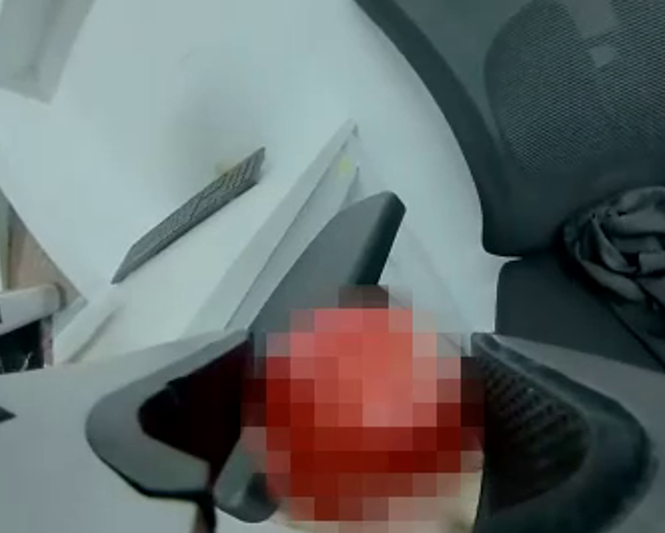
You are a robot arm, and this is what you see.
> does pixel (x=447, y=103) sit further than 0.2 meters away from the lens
Yes.
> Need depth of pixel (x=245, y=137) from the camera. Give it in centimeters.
It's roughly 57.4 centimeters from the lens.
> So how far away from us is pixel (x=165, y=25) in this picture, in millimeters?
443 millimeters, roughly.
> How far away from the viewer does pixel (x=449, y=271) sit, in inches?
Its depth is about 26.3 inches.
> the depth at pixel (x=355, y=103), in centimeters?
Its depth is about 46.5 centimeters.
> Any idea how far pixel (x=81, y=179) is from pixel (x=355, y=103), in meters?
About 0.894 meters apart.
